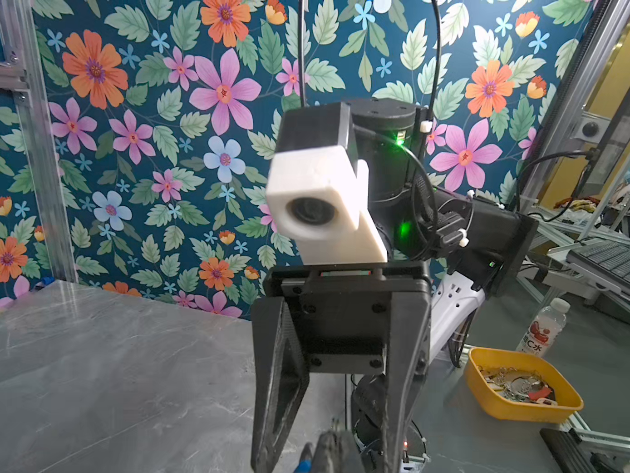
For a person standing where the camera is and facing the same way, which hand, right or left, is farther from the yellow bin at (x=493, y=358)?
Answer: Left
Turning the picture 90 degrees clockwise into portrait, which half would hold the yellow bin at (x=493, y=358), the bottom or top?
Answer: Bottom
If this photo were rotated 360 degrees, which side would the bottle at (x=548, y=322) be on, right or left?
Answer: Right
